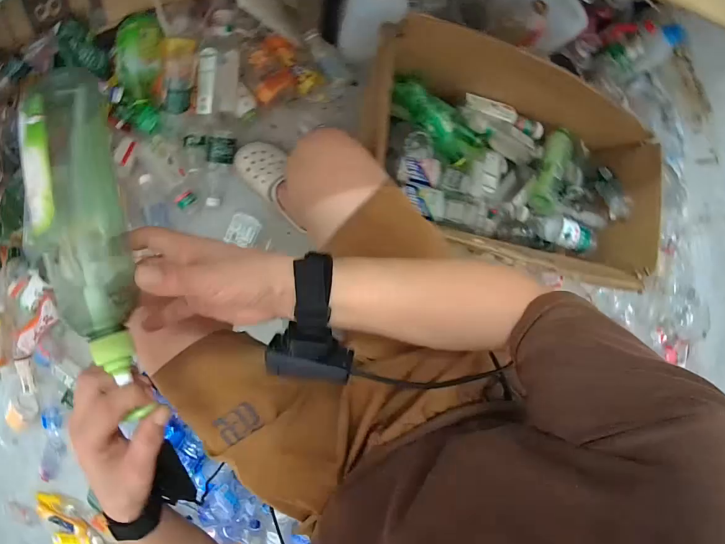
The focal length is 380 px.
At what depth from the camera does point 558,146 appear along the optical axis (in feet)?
2.52

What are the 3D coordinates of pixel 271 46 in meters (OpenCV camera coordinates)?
(-0.178, -0.472, 0.681)

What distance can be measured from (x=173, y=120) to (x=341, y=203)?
0.51m

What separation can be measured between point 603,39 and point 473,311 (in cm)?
109.3

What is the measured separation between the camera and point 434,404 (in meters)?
0.38

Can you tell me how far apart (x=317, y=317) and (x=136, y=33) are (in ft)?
2.28

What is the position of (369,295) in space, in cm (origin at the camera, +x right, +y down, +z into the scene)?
(0.5, 1.8, 29.3)

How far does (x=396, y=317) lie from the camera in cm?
29.4

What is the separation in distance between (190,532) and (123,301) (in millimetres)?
245

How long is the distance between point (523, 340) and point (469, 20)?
746mm

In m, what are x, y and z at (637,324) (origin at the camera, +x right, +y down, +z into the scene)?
(0.917, 0.168, 1.012)

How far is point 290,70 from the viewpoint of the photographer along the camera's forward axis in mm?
724

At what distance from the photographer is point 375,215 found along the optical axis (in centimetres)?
38.9

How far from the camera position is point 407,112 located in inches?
27.09

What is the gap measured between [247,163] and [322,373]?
0.58 m

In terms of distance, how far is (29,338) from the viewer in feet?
2.14

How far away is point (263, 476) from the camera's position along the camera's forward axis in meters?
0.36

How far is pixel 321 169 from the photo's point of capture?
1.255ft
